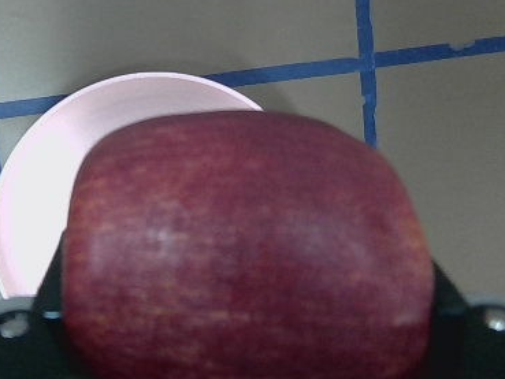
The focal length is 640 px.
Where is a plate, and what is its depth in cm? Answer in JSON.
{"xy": [34, 186], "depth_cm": 39.0}
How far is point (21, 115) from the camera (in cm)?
39.5
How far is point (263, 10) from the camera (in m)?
0.397
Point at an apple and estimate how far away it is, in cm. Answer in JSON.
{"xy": [248, 289], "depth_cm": 10.6}
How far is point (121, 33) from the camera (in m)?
0.392
